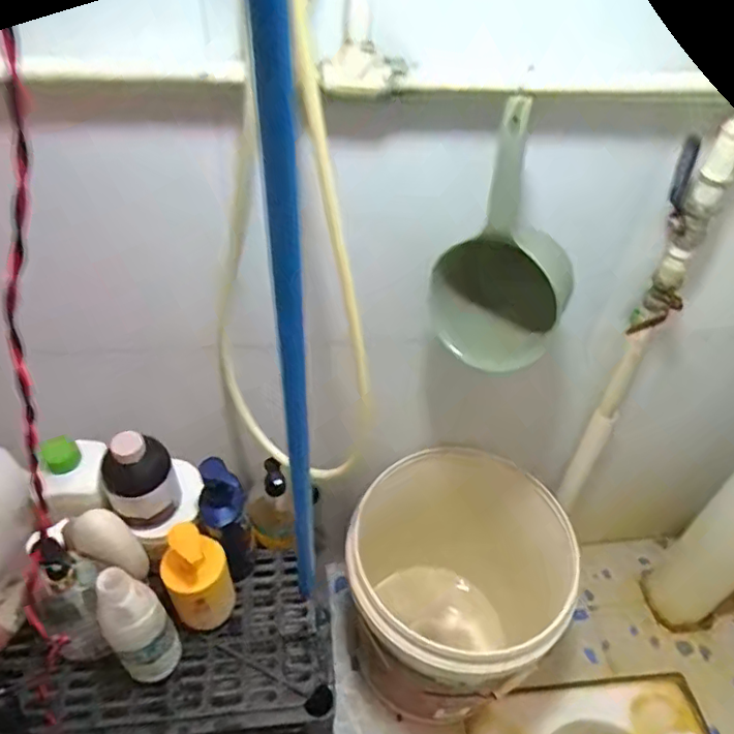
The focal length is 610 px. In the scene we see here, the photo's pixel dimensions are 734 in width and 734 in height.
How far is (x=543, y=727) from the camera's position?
1007mm

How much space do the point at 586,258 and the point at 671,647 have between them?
764 millimetres

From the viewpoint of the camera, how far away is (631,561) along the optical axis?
1.160 m

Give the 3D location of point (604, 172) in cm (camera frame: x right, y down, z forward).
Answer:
(24.2, -19.8, 61.7)

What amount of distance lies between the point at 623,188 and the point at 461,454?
44.8cm

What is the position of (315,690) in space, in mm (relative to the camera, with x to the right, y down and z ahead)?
(-63, 399, 747)

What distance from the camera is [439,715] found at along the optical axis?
917 millimetres

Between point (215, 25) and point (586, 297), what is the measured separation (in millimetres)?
492

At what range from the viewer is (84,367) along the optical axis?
748 millimetres

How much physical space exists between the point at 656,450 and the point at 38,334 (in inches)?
34.02

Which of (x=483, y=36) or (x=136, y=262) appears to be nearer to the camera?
(x=136, y=262)

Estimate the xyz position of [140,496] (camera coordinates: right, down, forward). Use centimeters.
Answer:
(-26.3, 15.0, 70.1)

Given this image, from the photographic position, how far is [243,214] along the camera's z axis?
59.7cm

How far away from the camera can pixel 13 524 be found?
71.7cm

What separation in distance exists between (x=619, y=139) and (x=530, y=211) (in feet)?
0.344

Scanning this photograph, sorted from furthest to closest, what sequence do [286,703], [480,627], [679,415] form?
[480,627] > [679,415] > [286,703]

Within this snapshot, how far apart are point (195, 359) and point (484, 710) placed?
0.768 meters

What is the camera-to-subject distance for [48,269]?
0.534 metres

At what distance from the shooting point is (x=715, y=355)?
2.651 feet

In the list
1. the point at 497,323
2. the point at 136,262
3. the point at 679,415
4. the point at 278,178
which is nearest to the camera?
the point at 278,178

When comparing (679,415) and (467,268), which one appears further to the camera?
(679,415)

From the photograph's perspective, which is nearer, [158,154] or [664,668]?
[158,154]

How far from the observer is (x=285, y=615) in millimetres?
832
